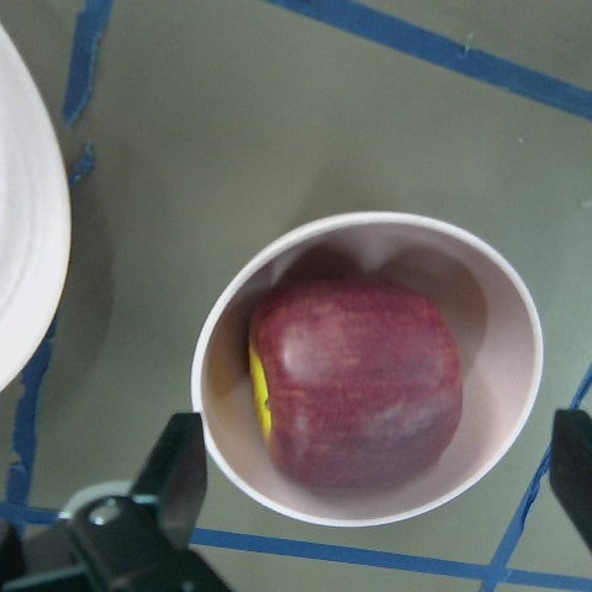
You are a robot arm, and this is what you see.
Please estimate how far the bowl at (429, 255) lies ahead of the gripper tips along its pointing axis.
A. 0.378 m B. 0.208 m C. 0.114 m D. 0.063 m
D
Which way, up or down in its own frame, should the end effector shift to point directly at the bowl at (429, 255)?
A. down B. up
B
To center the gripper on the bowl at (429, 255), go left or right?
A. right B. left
A
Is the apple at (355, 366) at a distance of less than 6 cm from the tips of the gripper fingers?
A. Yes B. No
A
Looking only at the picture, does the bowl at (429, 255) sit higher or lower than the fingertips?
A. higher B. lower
A
